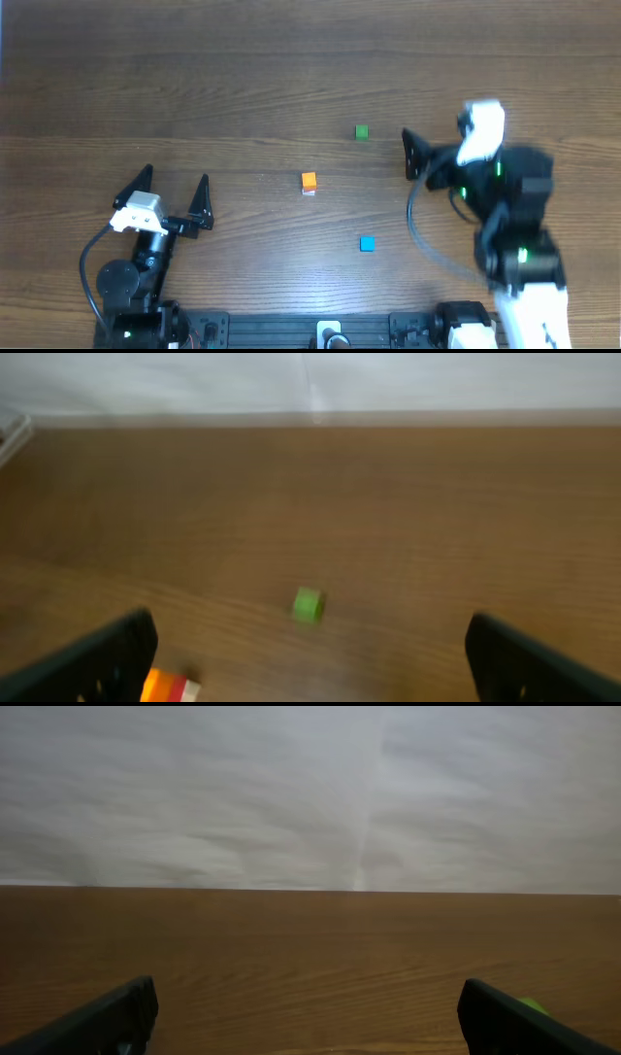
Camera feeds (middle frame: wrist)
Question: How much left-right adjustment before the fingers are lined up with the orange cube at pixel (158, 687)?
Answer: Left 146 millimetres

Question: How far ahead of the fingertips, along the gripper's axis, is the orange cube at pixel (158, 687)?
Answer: 118 millimetres

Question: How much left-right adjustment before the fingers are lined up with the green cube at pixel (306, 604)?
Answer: Left 6 millimetres

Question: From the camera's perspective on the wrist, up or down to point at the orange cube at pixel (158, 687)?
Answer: Down

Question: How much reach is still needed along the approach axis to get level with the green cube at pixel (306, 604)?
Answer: 211 millimetres

